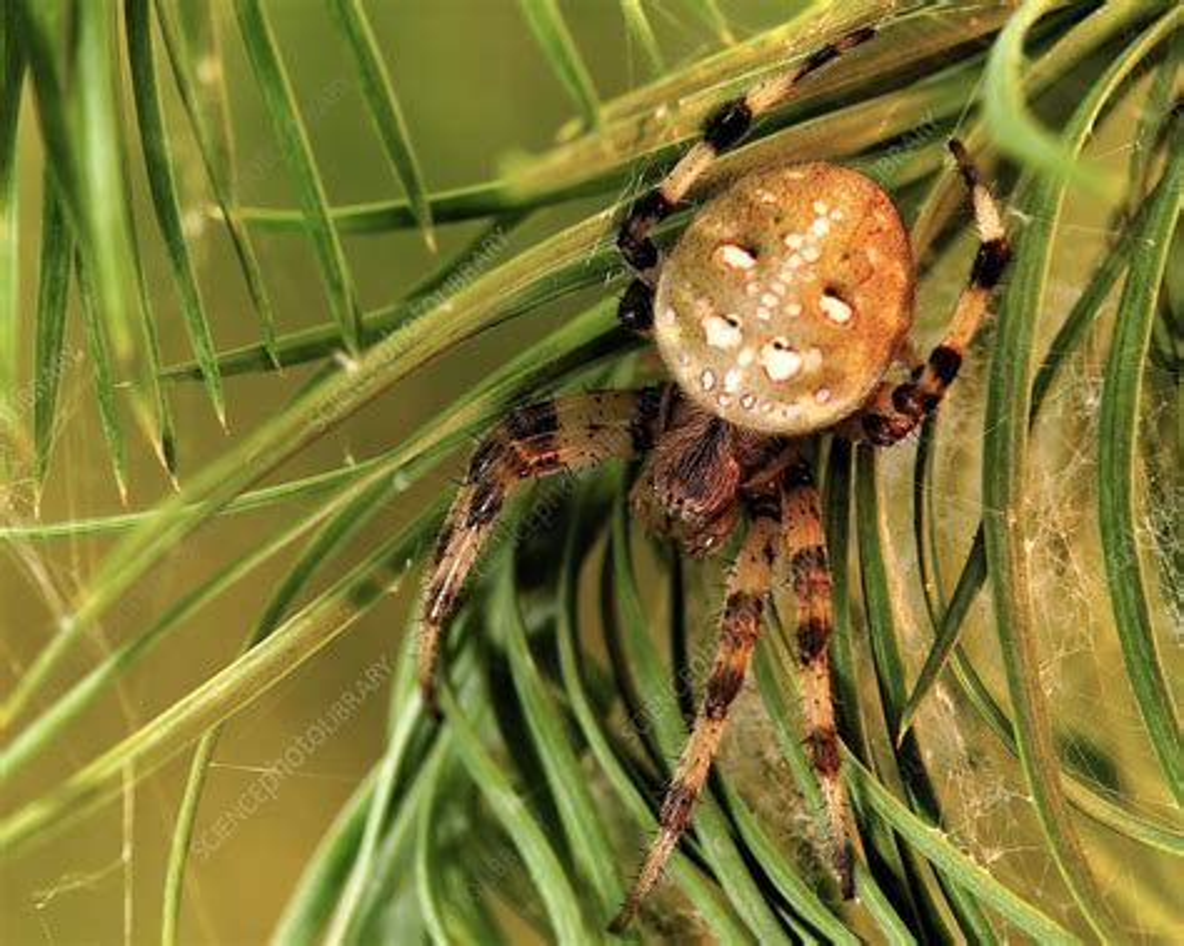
- The spider @ <740, 410> is how far from the camera, in cm? Number only.
= 9.9
- How long does the spider @ <740, 410> measure from end to end, in cm? Number only.
= 4.1
